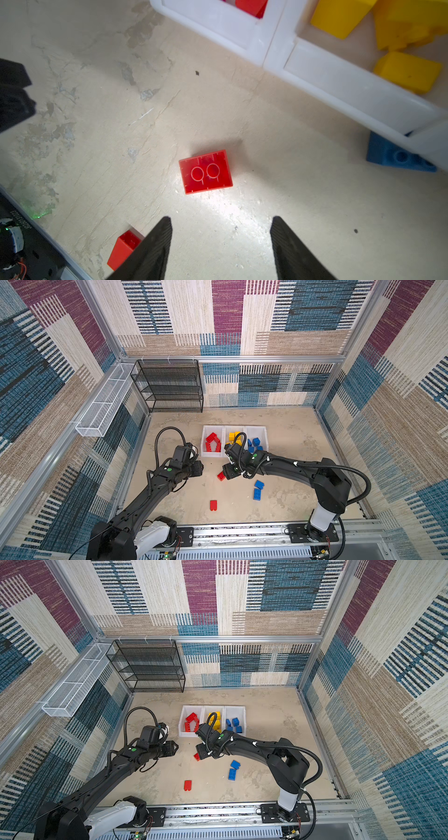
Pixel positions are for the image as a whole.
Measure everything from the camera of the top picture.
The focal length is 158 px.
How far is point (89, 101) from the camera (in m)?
0.212
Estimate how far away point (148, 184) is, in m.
0.192
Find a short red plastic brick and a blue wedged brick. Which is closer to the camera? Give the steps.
Short red plastic brick: at (205, 171), depth ≈ 15.1 cm
Blue wedged brick: at (397, 155), depth ≈ 11.4 cm
Compare the depths: 11.4 < 15.1
Closer to the camera: blue wedged brick
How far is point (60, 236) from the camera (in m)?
0.230
